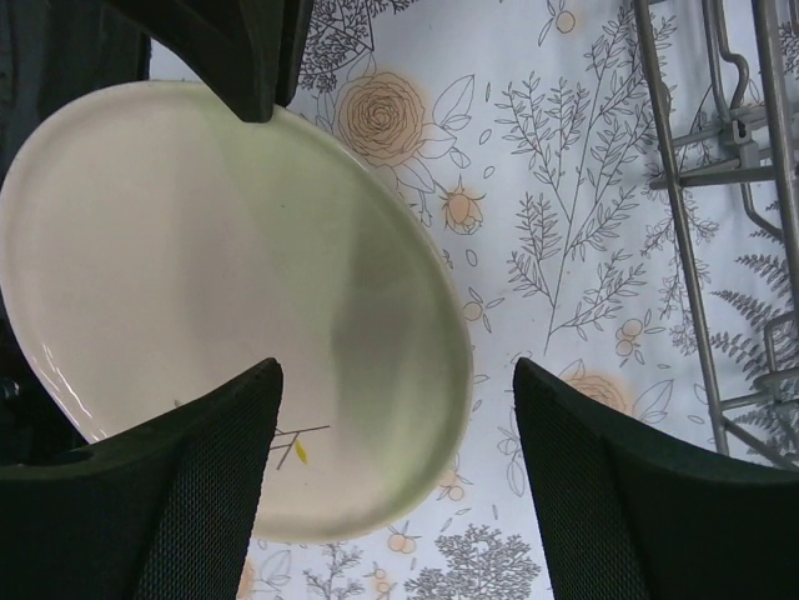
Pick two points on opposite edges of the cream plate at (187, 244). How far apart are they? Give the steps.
True span: about 20.1 cm
Edge pixels: (9, 174), (463, 430)
Apparent span = sqrt((463 - 9)^2 + (430 - 174)^2) = 521 px
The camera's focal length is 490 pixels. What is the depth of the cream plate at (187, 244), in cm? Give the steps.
Distance = focal length * true span / apparent span = 490 * 20.1 / 521 = 18.9 cm
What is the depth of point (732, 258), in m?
0.224
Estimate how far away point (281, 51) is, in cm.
13.6
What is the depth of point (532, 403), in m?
0.126
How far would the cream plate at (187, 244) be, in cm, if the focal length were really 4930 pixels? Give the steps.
Distance = focal length * true span / apparent span = 4930 * 20.1 / 521 = 190.2 cm
